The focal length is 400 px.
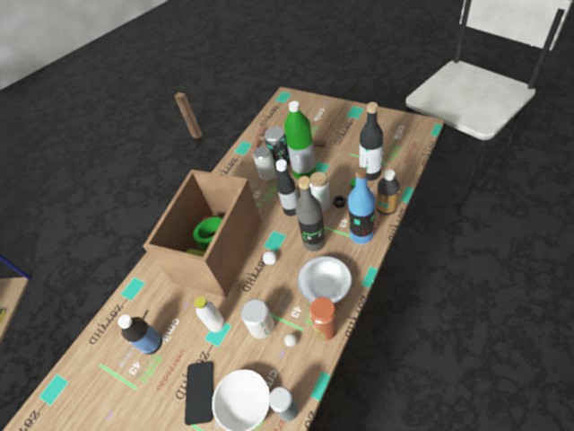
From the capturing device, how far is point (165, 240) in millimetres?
1192

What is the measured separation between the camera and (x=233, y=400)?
1.04m

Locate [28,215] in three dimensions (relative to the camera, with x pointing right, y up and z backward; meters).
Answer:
(-1.613, -0.003, -2.472)

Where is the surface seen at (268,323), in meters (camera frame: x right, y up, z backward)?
(-0.050, -0.296, -1.088)

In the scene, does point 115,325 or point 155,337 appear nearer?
point 155,337

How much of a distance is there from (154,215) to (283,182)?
4.296 feet

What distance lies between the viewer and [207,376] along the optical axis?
3.552 ft

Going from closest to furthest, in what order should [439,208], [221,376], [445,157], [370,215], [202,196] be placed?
1. [221,376]
2. [370,215]
3. [202,196]
4. [439,208]
5. [445,157]

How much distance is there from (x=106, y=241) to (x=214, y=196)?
4.012 feet

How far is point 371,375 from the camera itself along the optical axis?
1.61 m

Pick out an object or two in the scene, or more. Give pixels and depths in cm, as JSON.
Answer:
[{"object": "jar", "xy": [277, 145], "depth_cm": 141.9}, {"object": "bottle", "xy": [300, 142], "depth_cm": 131.9}]

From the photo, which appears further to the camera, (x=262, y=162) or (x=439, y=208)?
(x=439, y=208)

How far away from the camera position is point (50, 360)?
1.86 metres

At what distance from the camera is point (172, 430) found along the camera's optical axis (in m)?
1.02

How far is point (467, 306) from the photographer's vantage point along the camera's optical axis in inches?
67.97

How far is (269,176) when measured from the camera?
4.847ft

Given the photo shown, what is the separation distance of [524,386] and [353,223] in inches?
39.09

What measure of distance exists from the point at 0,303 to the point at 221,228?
169.2cm
